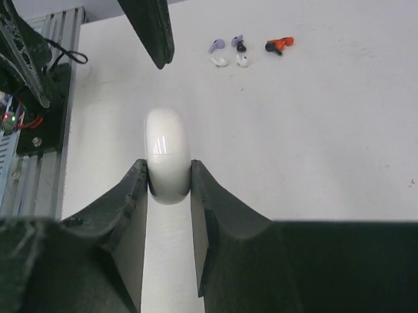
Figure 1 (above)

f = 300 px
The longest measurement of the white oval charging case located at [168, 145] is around 45 mm.
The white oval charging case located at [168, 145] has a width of 19 mm.
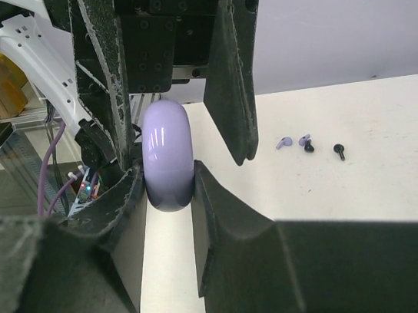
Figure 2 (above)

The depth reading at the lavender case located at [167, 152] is 113 mm.
